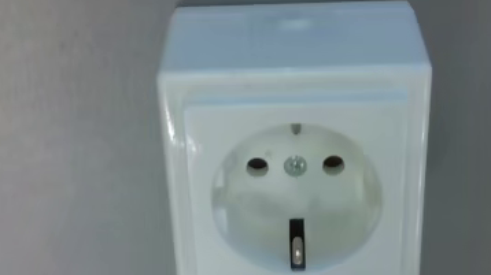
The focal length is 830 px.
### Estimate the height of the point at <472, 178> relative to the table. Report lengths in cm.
approximately 0 cm

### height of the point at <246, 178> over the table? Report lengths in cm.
approximately 4 cm

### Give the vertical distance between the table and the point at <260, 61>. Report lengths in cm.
approximately 4 cm

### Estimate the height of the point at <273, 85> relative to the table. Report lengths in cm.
approximately 5 cm

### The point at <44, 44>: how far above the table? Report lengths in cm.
approximately 0 cm

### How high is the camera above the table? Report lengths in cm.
approximately 22 cm

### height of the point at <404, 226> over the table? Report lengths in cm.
approximately 5 cm

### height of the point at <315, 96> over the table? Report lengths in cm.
approximately 5 cm

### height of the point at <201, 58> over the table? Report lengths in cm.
approximately 4 cm

